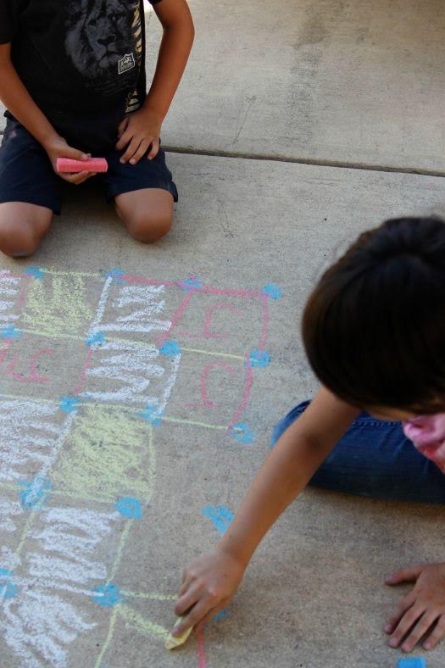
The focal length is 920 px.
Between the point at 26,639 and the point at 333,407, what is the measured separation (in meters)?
0.66

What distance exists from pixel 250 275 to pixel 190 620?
92 centimetres

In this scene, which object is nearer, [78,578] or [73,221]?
[78,578]

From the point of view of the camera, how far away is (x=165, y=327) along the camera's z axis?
2088 millimetres

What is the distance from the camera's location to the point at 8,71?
87.2 inches

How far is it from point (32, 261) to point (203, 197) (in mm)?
493

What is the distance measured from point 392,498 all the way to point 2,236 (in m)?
1.12

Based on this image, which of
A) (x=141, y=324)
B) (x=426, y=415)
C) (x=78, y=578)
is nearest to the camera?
(x=426, y=415)

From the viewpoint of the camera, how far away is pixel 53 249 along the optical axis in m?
2.29

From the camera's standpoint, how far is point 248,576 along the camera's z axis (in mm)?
1661

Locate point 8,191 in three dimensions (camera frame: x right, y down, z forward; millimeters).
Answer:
(-534, -357, 2281)

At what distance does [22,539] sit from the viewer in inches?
67.0

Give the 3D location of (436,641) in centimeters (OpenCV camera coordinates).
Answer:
(36, 52, 157)

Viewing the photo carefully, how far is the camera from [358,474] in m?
1.74

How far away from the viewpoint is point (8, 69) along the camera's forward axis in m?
2.22

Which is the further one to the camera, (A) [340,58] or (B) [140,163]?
(A) [340,58]

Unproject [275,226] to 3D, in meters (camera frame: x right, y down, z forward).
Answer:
(0.14, -0.27, 2.34)

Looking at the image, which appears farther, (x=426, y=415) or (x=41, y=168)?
(x=41, y=168)

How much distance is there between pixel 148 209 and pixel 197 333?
382 mm

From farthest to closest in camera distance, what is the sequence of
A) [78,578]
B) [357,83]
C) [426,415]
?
1. [357,83]
2. [78,578]
3. [426,415]

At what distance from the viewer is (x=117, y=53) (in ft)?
7.46

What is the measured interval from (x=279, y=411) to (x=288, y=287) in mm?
381

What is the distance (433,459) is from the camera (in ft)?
5.06
